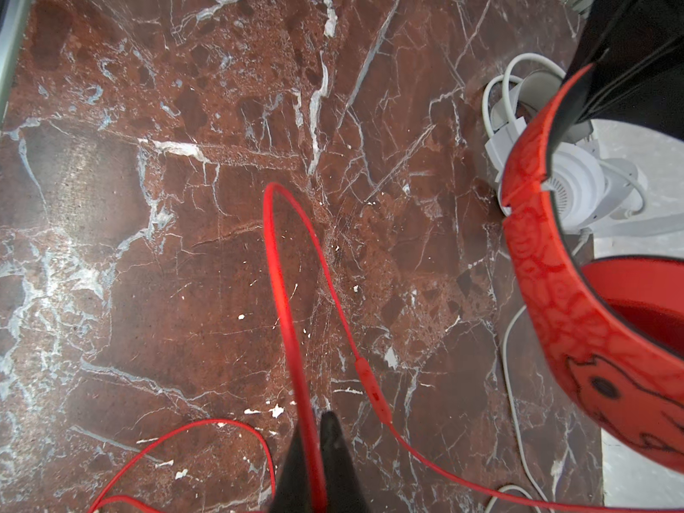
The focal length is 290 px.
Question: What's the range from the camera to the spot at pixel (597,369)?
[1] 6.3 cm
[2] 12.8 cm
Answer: 2

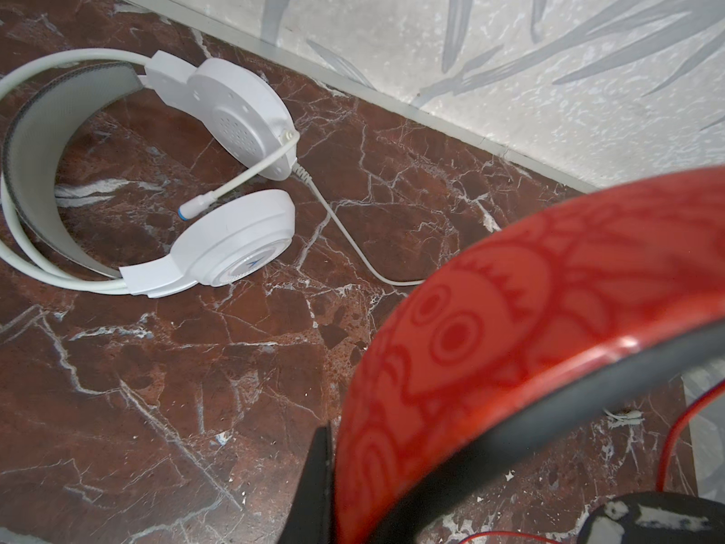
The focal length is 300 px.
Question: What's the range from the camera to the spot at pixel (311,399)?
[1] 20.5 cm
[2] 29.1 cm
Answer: 2

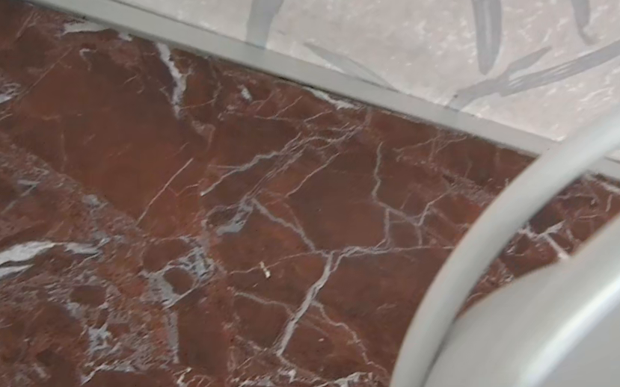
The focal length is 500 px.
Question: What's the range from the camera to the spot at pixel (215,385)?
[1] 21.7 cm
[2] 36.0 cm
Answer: 2

